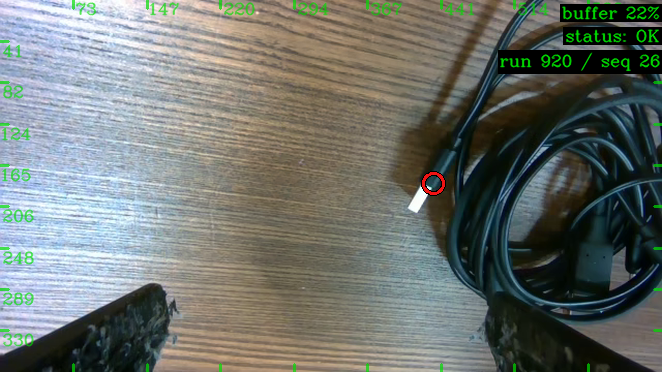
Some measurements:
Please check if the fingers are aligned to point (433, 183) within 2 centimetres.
no
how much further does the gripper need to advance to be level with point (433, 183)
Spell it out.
five centimetres
